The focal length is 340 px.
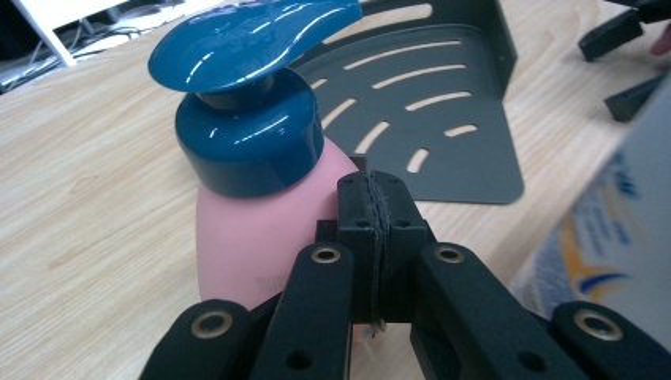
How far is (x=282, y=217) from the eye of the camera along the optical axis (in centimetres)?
10.1

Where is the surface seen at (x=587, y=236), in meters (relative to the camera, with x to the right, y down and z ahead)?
(0.059, 0.011, 0.080)

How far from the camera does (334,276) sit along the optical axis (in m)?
0.067

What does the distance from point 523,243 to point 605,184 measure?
0.133 m

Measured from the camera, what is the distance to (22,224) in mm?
238

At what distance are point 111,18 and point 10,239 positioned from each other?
2.129 metres

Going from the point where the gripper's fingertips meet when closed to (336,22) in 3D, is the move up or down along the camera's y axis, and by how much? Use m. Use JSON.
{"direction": "up", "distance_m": 0.048}

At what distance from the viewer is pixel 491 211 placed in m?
0.212

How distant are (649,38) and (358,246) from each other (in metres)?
0.391

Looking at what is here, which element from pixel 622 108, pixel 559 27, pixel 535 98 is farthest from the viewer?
pixel 559 27

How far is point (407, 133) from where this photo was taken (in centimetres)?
26.1

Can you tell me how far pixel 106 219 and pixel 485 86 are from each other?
0.305 metres

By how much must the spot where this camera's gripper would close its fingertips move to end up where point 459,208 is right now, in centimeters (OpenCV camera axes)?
(6.8, 0.4, 10.3)

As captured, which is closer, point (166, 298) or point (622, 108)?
point (166, 298)

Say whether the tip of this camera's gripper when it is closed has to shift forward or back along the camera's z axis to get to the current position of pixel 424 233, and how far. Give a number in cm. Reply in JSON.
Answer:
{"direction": "back", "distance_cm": 3.5}

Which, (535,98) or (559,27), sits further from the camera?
(559,27)

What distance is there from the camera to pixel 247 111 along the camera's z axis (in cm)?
8.6

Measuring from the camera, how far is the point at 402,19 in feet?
1.156

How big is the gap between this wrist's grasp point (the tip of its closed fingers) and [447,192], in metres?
0.127

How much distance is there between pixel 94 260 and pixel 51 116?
0.614ft

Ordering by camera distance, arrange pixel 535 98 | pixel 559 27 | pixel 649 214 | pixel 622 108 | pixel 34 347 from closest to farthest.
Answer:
pixel 649 214
pixel 34 347
pixel 622 108
pixel 535 98
pixel 559 27

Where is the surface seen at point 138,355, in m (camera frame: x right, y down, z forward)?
(-0.103, 0.086, 0.178)

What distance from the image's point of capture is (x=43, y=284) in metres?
0.208

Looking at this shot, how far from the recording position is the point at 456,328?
0.188ft

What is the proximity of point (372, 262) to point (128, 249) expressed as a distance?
0.199 meters

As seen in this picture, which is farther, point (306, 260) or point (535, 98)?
point (535, 98)

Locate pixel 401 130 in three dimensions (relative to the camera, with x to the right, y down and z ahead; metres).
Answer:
(0.050, -0.046, 0.263)
